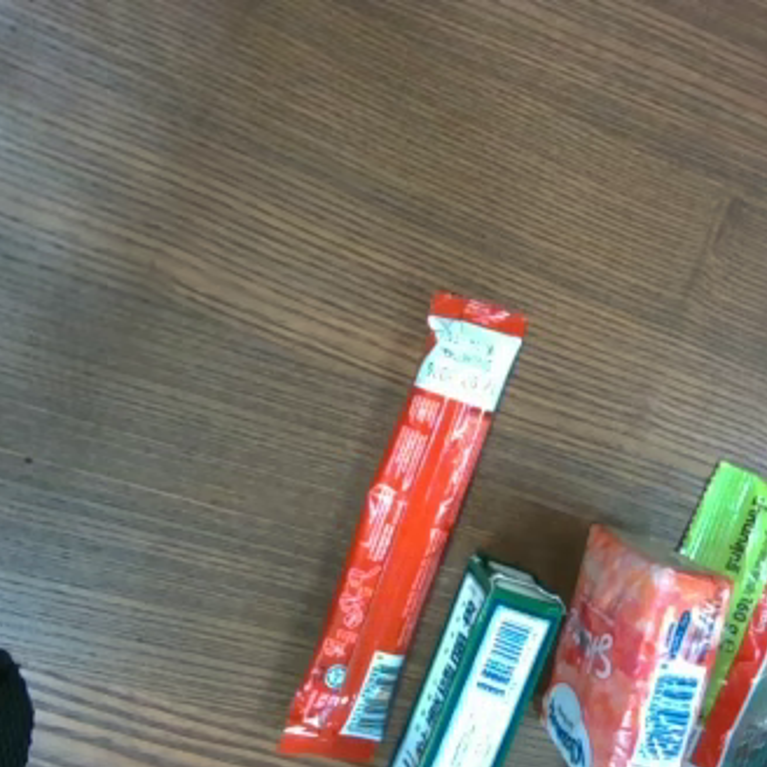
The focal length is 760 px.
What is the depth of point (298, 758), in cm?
25.2
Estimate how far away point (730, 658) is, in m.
0.25
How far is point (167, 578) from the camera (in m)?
0.24
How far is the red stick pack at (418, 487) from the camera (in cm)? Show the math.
Actual span ~ 15.3 cm
Edges: (325, 754), (483, 304)
Apparent span = sqrt((483 - 325)**2 + (754 - 304)**2) = 477 px
Distance from the camera = focal length * actual span / apparent span = 760 * 15.3 / 477 = 24.4 cm
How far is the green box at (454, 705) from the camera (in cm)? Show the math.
Actual span ~ 3.2 cm
Edges: (421, 692), (514, 729)
Apparent span = sqrt((514 - 421)**2 + (729 - 692)**2) = 100 px
Distance from the camera = focal length * actual span / apparent span = 760 * 3.2 / 100 = 24.3 cm
